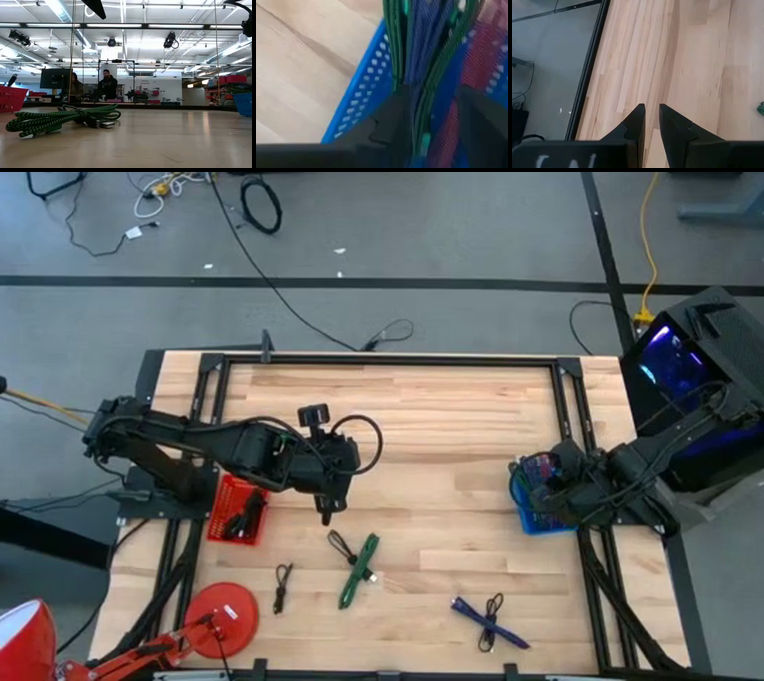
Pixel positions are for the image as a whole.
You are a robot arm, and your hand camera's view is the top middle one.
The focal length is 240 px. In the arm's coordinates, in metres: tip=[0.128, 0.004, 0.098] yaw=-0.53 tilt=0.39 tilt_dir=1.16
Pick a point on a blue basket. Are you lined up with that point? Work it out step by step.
Blue basket: at (363, 88)
Going straight down, the gripper lands at: (431, 82)
Error right in the image ≈ -0.052 m
Error up in the image ≈ -0.006 m
Image right, in the arm's axes = (cos(yaw), sin(yaw)) = (cos(-0.53), sin(-0.53)) = (0.863, -0.506)
Image up, in the arm's axes = (-sin(yaw), cos(yaw)) = (0.506, 0.863)
Move = error right · image right + error up · image up = -0.052 · (0.863, -0.506) + (-0.006) · (0.506, 0.863) = (-0.048, 0.021) m
New position = tip + move = (0.128, 0.004) + (-0.048, 0.021) = (0.080, 0.025) m
Length of the move = √((-0.048)² + 0.021²) = 0.052 m
Lined up (within 0.02 m)? 0.052 ≥ 0.02, so no
